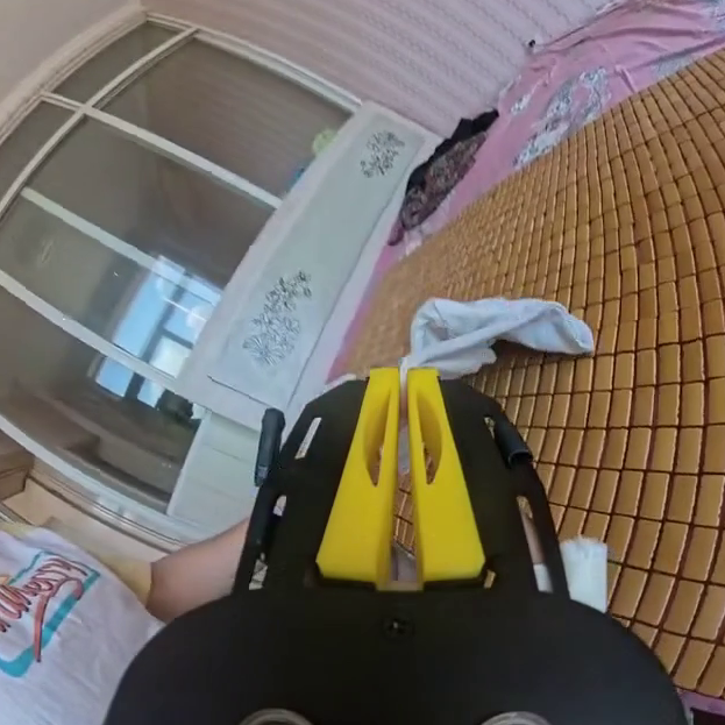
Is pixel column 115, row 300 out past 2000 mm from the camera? No
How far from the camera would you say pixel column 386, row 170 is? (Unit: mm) About 1601 mm
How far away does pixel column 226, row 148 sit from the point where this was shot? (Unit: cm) About 154.1 cm
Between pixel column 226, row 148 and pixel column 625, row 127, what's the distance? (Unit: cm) About 186.4 cm
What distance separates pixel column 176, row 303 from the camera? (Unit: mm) About 1312 mm
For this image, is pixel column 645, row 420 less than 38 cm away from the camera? Yes
